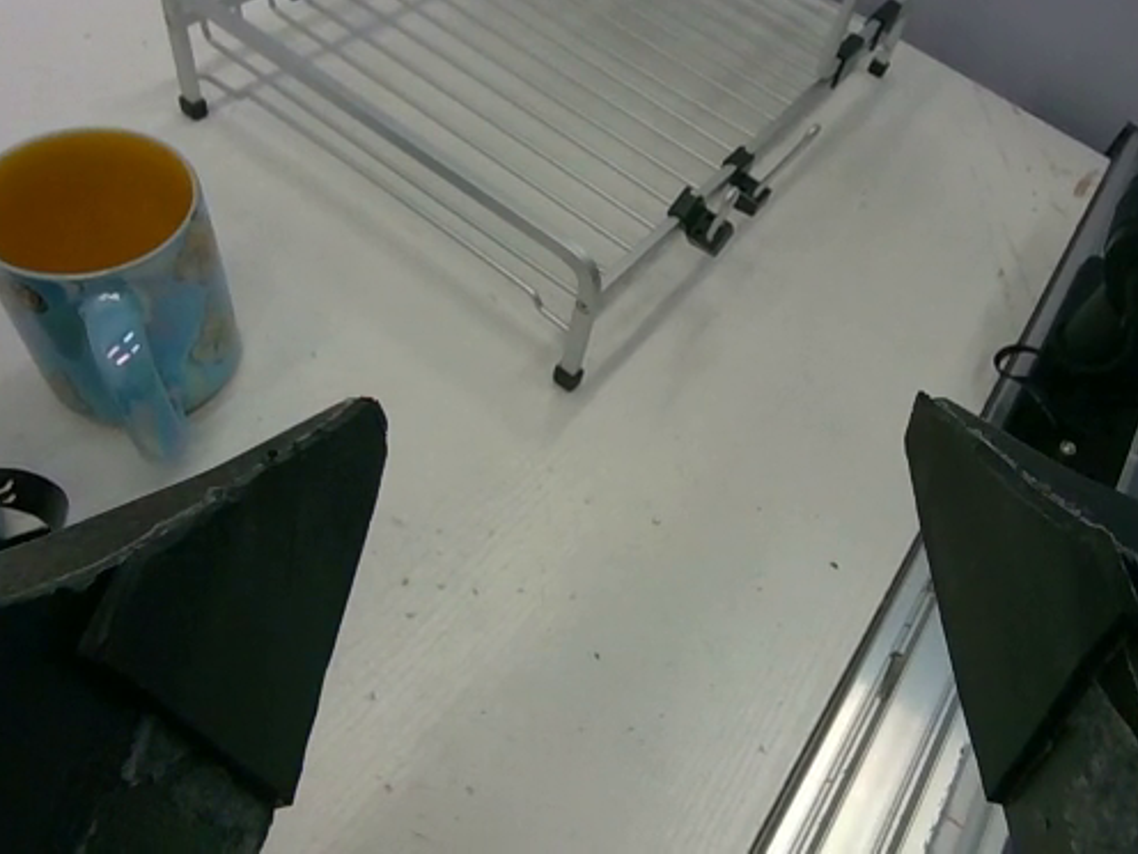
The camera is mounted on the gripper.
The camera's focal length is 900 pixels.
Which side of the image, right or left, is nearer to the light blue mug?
left
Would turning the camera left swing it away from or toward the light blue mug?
toward
